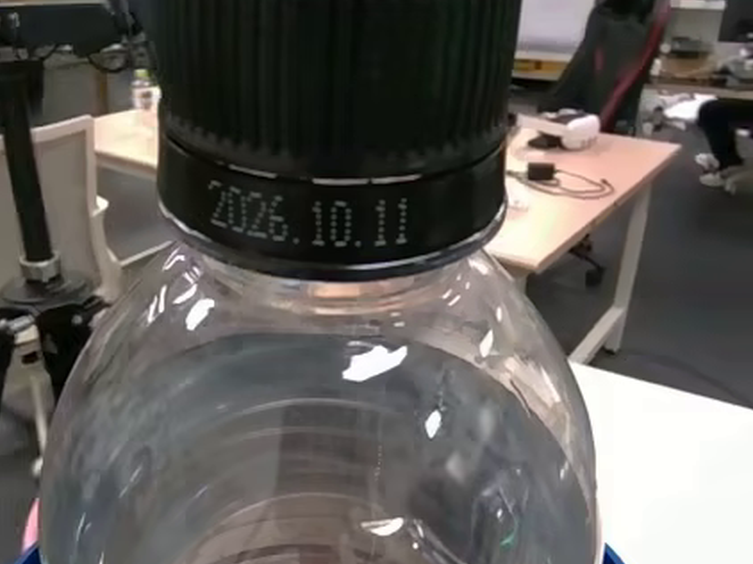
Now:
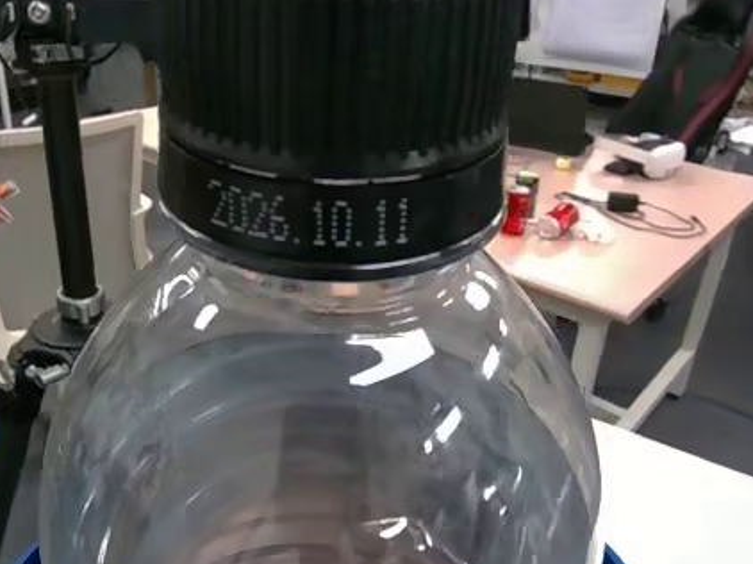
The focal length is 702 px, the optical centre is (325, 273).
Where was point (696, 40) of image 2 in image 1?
[613, 21]
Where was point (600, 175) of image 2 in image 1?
[522, 150]
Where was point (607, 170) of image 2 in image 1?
[530, 145]
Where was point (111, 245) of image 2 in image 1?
[72, 244]
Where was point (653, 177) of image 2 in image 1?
[571, 148]
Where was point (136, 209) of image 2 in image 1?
[93, 211]
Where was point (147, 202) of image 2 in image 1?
[103, 203]
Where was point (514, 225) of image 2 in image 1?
hidden
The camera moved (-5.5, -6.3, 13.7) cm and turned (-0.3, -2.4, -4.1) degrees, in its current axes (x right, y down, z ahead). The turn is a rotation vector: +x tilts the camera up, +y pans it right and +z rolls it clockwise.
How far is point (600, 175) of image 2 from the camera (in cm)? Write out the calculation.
Same point in image 1: (522, 150)
Lens distortion: small
With the camera's turn undone = (522, 150) rotated by (0.3, 2.4, 4.1) degrees = (563, 160)
Disparity in x = 563 - 600 = -37 px
Pixels from centre = 563 - 325 = 238 px
Depth = (focal length * move right - pixels from centre * move ahead) / disparity = (702 * (-5.5) - 238 * 13.7) / (-37) = (-3861 - 3260.6) / (-37) = -7121.6 / (-37) = 192.5 cm
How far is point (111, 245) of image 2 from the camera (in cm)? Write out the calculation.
Same point in image 1: (72, 244)
Lens distortion: small
With the camera's turn undone = (72, 244) rotated by (0.3, 2.4, 4.1) degrees = (107, 224)
Disparity in y = 224 - 245 = -21 px
Pixels from centre = 224 - 273 = -49 px
Depth = (focal length * move down - pixels from centre * move ahead) / disparity = (702 * (-6.3) - (-49) * 13.7) / (-21) = (-4422.6 - (-671.3)) / (-21) = -3751.3 / (-21) = 178.6 cm
